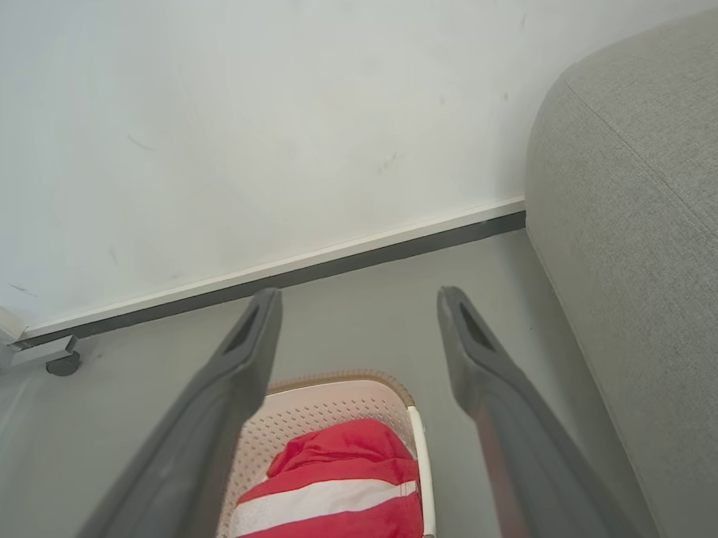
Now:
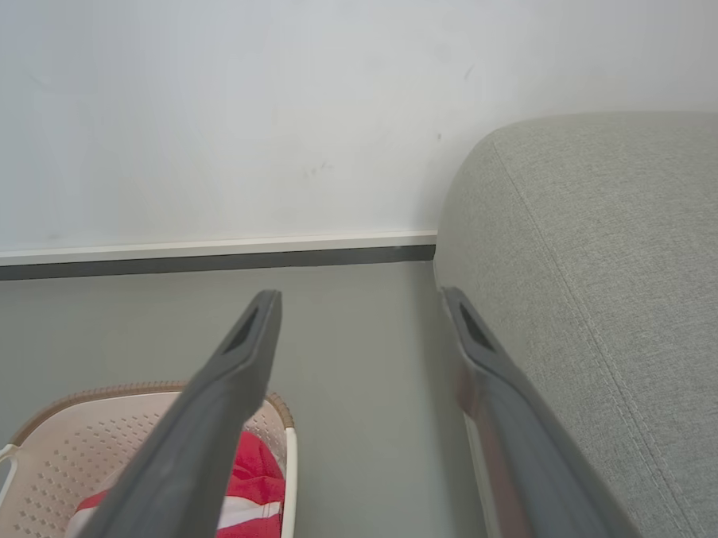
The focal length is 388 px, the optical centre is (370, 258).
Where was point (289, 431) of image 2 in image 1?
[411, 412]
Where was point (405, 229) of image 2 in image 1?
[492, 200]
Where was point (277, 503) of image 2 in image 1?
[413, 482]
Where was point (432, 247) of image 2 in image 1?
[522, 214]
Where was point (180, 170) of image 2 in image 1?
[268, 192]
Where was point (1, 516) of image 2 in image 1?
hidden
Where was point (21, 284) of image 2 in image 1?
[159, 322]
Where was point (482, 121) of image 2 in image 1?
[549, 68]
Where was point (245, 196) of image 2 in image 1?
[329, 203]
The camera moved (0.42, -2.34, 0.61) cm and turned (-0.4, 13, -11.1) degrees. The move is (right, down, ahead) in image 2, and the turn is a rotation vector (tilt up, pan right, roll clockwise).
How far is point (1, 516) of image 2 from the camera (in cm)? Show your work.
Same point in image 1: hidden, so can't triangulate
Depth by eye ≈ 33.5 cm
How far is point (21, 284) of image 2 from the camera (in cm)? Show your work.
Same point in image 1: (159, 322)
Lens distortion: too large to triangulate
Depth by eye ≈ 69.3 cm
